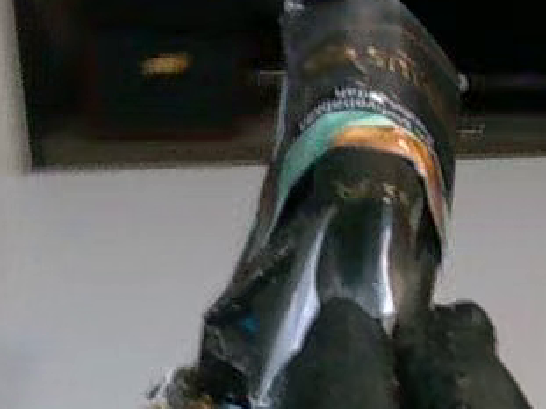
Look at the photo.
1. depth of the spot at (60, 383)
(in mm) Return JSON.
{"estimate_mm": 306}
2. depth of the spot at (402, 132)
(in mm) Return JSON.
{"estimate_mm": 128}
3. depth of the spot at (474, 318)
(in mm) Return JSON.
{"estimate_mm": 88}
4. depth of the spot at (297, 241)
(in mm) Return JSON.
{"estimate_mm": 116}
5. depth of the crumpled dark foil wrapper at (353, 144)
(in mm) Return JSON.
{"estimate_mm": 123}
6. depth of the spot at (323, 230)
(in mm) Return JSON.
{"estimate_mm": 111}
